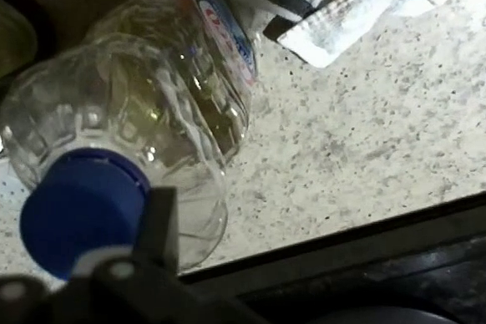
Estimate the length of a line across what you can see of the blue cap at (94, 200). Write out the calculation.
Actual size ≈ 4.5 cm
Endpoints: (44, 269), (126, 159)
Apparent size = sqrt((126 - 44)^2 + (269 - 159)^2) = 137 px
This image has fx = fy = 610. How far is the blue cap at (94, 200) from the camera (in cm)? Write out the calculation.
Distance = focal length * actual size / apparent size = 610 * 4.5 / 137 = 20.0 cm
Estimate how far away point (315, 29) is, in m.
0.40
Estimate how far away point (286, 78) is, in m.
0.45
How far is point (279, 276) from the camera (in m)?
0.47
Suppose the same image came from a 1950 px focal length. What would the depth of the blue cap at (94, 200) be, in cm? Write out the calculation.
Distance = focal length * actual size / apparent size = 1950 * 4.5 / 137 = 64.1 cm
